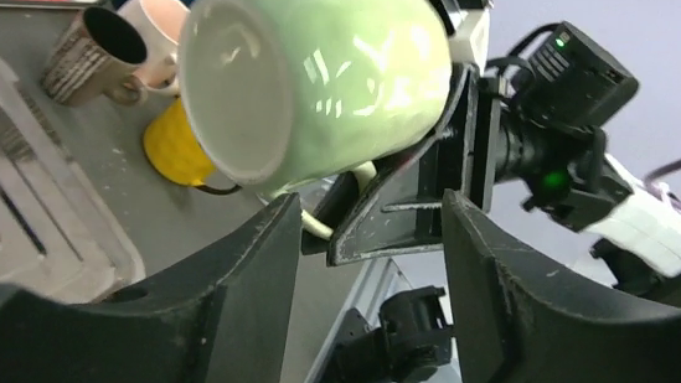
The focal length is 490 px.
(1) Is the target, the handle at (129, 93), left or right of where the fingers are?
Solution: left
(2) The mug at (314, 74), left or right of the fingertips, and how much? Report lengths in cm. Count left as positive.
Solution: 2
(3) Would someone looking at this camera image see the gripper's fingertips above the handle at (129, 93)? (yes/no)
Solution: no
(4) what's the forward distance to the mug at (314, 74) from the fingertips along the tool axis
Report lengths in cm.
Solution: 4
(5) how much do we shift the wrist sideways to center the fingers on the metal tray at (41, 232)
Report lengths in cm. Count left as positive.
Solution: 25
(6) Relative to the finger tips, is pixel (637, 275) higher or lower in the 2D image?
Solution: lower
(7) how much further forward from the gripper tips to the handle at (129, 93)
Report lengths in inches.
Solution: 10
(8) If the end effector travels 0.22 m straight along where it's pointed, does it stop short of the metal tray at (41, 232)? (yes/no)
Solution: no
